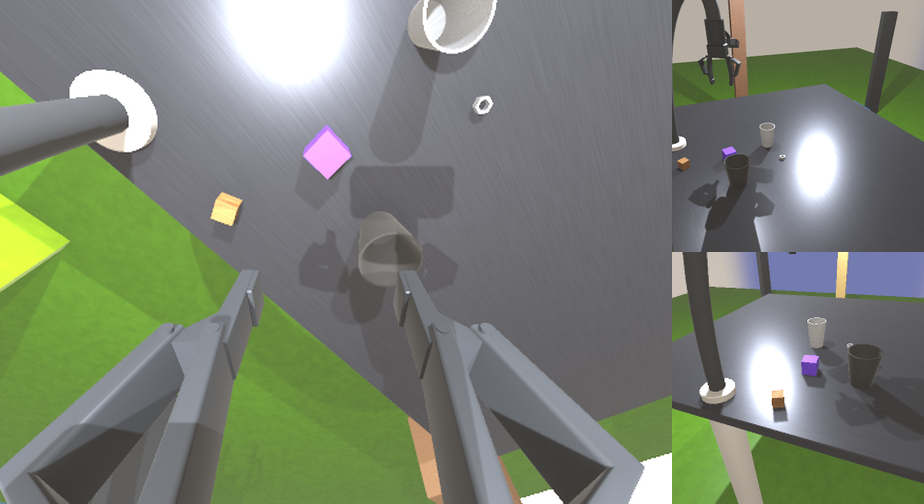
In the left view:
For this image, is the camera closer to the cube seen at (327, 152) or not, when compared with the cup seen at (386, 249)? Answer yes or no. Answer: yes
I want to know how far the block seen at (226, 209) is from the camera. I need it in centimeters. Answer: 41.4cm
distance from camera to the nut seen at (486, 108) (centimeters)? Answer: 38.2cm
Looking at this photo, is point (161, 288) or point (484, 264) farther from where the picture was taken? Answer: point (161, 288)
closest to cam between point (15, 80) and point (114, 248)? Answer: point (15, 80)
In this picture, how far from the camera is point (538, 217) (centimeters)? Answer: 47.8cm
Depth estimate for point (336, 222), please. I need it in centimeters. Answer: 46.6cm
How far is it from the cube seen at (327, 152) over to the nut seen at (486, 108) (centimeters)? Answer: 21.6cm
